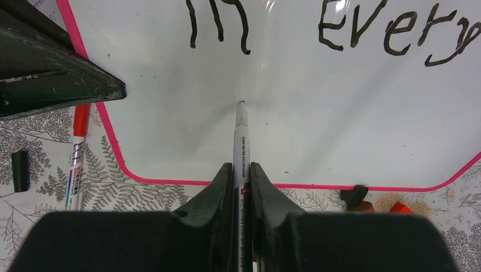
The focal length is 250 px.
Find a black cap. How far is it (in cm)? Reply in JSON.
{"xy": [19, 156], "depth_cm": 25.0}
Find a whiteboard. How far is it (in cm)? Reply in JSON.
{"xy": [365, 110], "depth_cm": 19.9}
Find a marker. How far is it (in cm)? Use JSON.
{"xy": [80, 113], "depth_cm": 25.9}
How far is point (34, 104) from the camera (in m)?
0.157
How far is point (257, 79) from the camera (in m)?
0.176
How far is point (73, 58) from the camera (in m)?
0.150
